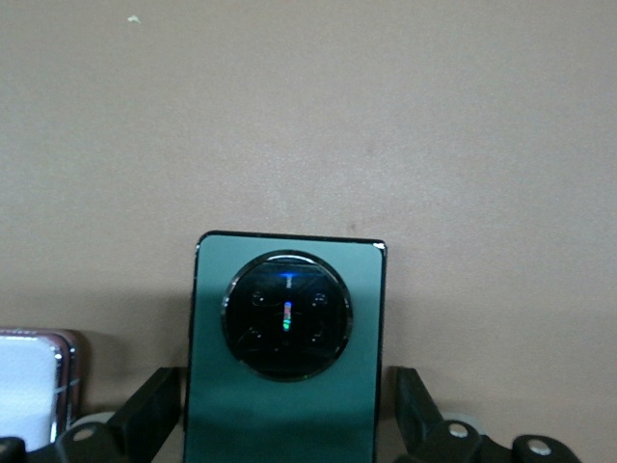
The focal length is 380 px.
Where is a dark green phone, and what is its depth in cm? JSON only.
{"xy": [285, 349], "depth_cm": 13.2}
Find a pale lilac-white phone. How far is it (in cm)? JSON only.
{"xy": [32, 388], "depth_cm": 12.5}
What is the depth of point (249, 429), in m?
0.133
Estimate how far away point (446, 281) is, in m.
0.149
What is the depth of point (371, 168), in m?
0.150
